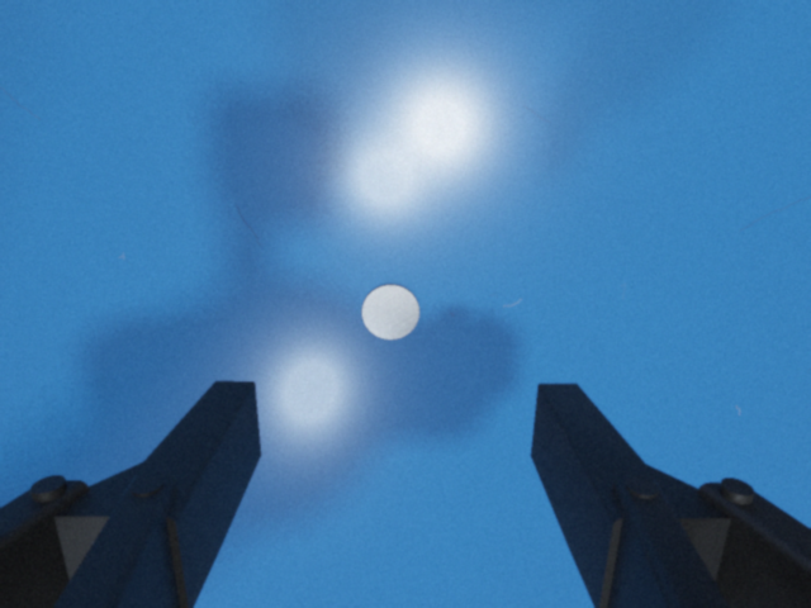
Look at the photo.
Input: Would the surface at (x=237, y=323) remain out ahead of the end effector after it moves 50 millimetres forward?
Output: yes
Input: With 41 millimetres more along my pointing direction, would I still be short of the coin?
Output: yes
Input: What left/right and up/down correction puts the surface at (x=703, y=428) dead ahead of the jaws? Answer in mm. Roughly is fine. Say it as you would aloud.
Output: right one hundred forty-six millimetres; down sixty-eight millimetres
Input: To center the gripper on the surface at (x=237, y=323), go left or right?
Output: left
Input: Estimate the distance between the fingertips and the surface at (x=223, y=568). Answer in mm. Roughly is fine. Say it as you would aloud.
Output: one hundred ninety-three millimetres
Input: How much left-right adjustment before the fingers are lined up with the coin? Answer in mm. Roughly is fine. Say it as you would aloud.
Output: left three millimetres
